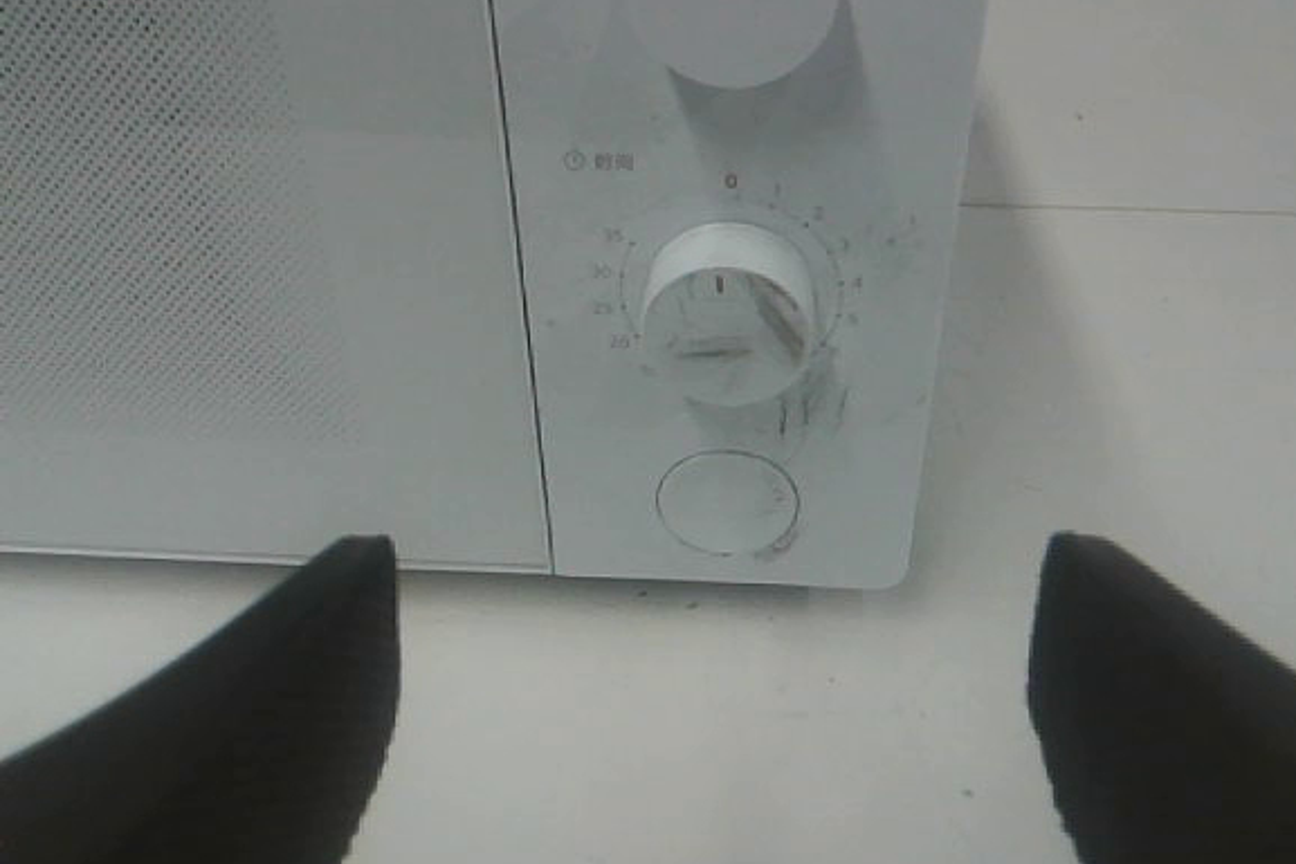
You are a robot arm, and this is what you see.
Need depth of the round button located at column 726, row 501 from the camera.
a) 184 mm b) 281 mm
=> b
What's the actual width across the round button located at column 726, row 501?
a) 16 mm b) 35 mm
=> b
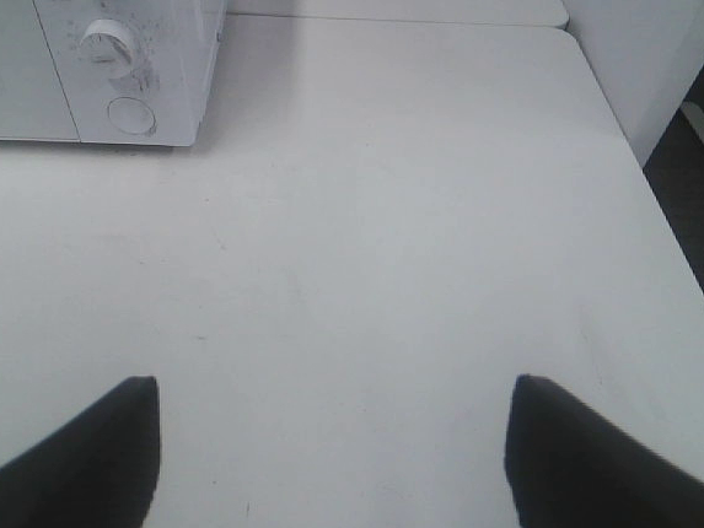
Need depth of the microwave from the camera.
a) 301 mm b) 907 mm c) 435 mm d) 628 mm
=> c
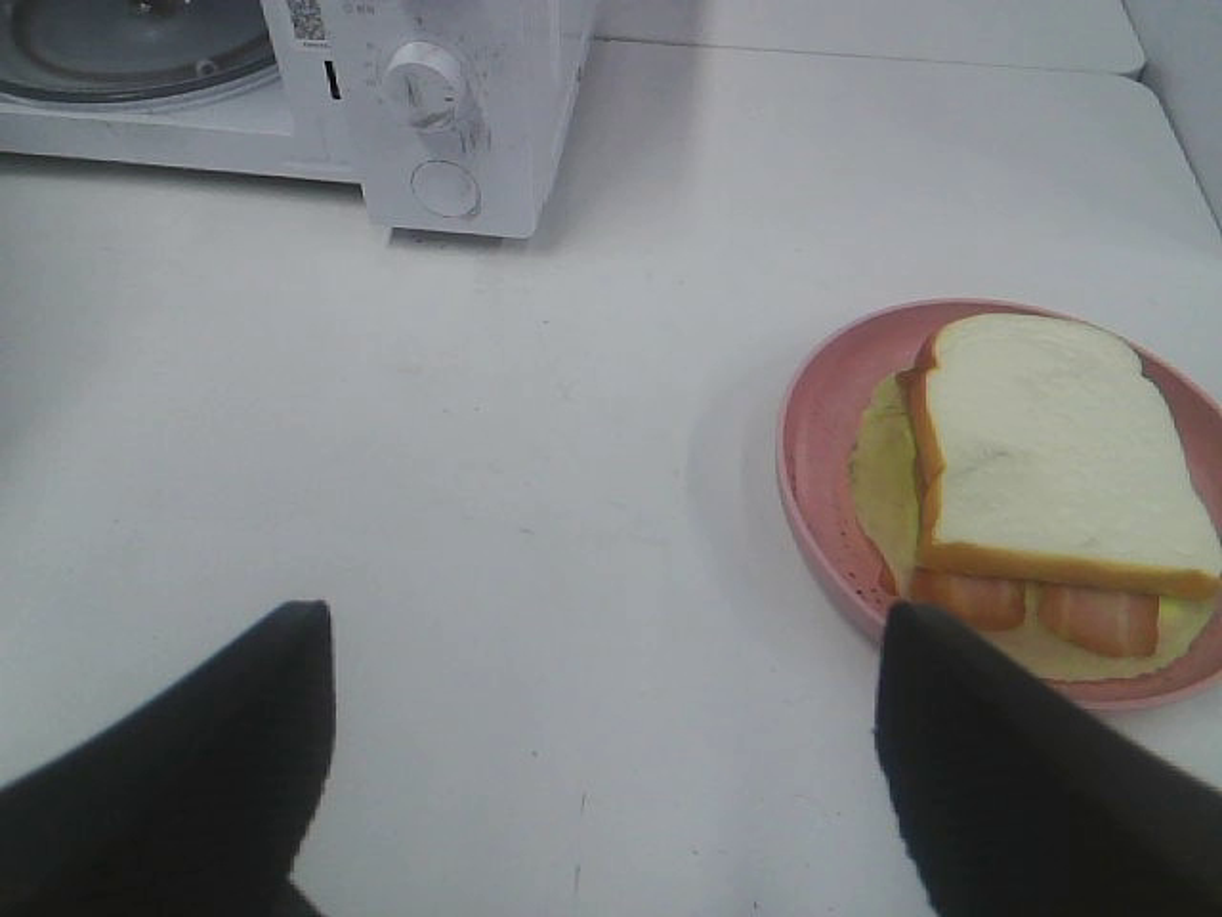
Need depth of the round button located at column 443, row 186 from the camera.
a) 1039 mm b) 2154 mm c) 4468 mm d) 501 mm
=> d
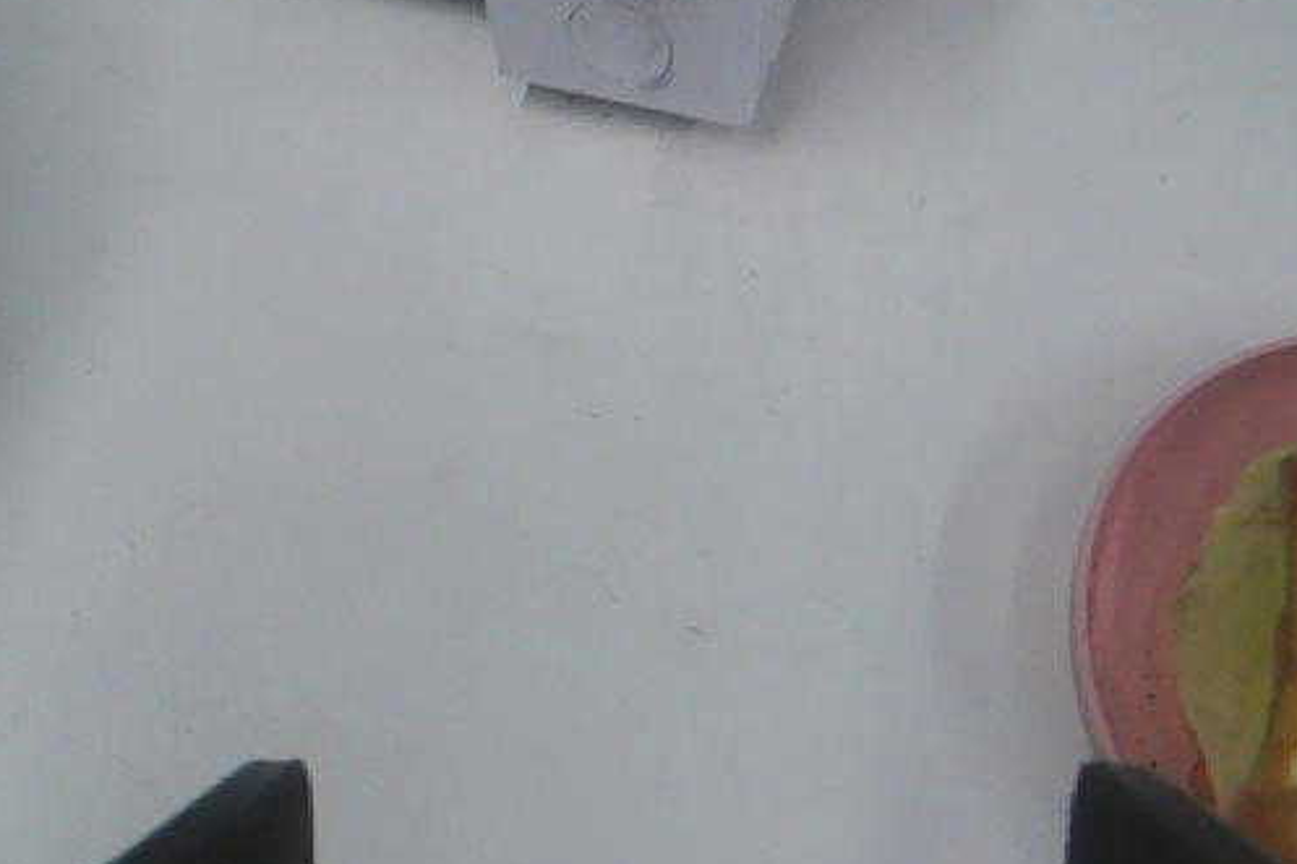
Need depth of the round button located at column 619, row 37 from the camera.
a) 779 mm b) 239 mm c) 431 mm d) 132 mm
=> c
